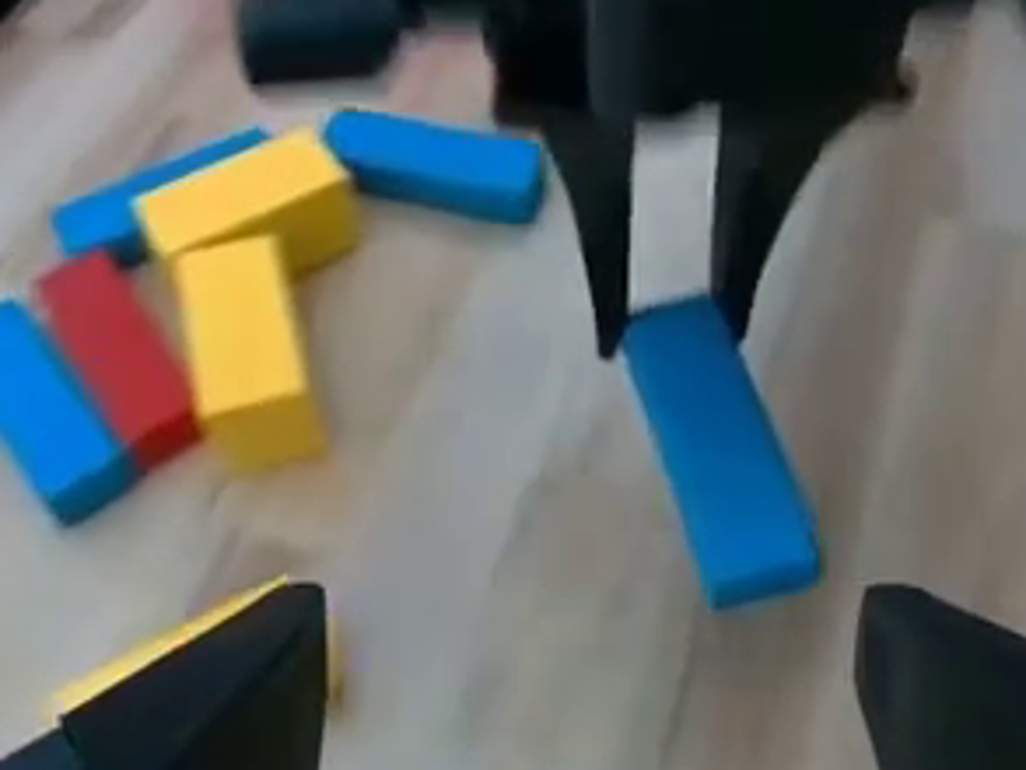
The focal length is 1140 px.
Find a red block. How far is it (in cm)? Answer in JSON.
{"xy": [120, 358], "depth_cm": 33.0}
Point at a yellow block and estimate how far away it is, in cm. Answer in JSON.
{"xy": [278, 190], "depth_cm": 34.2}
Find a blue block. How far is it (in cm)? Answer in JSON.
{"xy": [751, 537], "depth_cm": 23.8}
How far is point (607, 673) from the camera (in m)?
0.283
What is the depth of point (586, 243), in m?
0.259
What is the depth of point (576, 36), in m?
0.223
